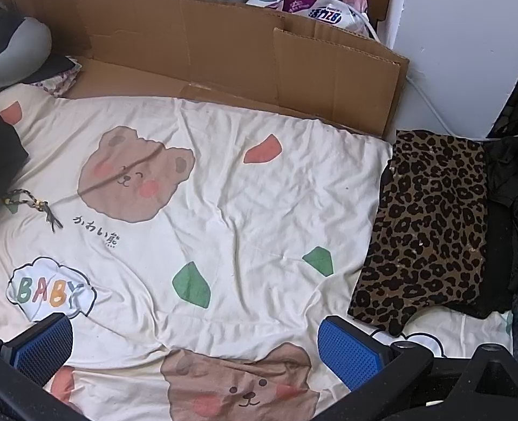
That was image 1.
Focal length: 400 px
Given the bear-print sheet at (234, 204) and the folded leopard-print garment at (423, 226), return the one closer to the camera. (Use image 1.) folded leopard-print garment
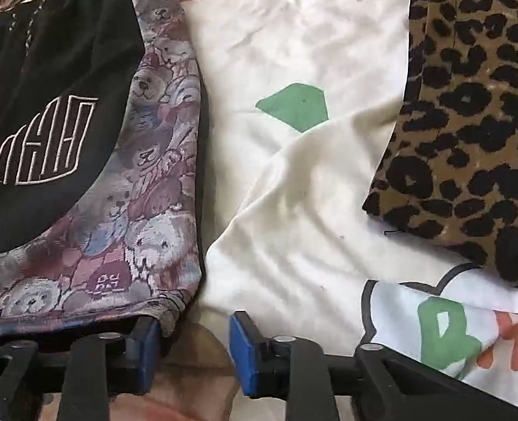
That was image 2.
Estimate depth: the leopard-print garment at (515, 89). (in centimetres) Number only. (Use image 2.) 19.1
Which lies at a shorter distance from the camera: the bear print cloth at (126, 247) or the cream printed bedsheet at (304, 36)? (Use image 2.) bear print cloth
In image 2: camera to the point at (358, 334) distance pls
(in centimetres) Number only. 16.3
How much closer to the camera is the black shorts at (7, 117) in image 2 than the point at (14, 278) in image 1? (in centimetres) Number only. 31.0
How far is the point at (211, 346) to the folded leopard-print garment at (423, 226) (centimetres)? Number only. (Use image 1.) 37.9
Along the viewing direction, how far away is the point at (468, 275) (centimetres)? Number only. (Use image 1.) 58.7
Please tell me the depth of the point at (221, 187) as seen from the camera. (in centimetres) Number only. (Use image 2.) 23.9
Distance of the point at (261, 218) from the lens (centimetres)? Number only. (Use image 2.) 21.2
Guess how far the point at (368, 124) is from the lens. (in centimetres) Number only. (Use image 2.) 23.6
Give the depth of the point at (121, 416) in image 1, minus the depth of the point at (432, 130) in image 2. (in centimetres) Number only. 29.4
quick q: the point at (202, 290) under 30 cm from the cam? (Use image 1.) No
